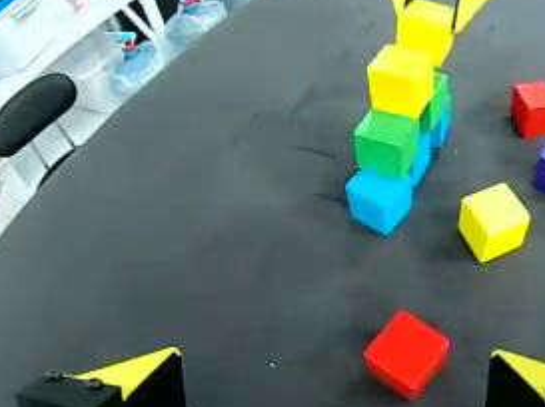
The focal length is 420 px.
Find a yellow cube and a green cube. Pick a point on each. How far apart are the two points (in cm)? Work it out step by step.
Yellow cube: at (494, 214), depth ≈ 22.7 cm
Green cube: at (386, 142), depth ≈ 23.6 cm
Offset in the image plane ≈ 7.4 cm
Depth offset = 23.6 − 22.7 = 0.9 cm
Straight-line distance = √(offset in the image plane² + depth offset²) = √(7.4² + 0.9²) = 7.5 cm
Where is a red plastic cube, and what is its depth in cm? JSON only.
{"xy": [408, 352], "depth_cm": 18.7}
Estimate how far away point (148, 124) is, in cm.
39.3
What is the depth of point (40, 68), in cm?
110.6
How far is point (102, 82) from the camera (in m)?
1.355
